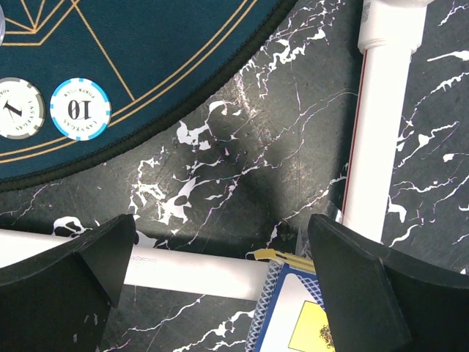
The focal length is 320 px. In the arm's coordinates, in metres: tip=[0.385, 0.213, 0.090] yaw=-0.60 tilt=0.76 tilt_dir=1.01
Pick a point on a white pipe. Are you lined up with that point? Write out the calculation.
White pipe: pixel (163, 269)
Where the gripper would land if it went straight down: (223, 194)
Error right in the picture ≈ -0.039 m
Error up in the picture ≈ -0.045 m
Picture right, in the arm's axes = (cos(yaw), sin(yaw)) = (cos(-0.60), sin(-0.60)) = (0.825, -0.565)
Picture up, in the arm's axes = (-sin(yaw), cos(yaw)) = (0.565, 0.825)
Move = error right * picture right + error up * picture up = -0.039 * (0.825, -0.565) + (-0.045) * (0.565, 0.825) = (-0.058, -0.015) m
New position = tip + move = (0.385, 0.213) + (-0.058, -0.015) = (0.327, 0.198) m
Distance to move = sqrt((-0.058)^2 + (-0.015)^2) = 0.060 m
Lined up (within 0.02 m)? 0.060 >= 0.02, so no
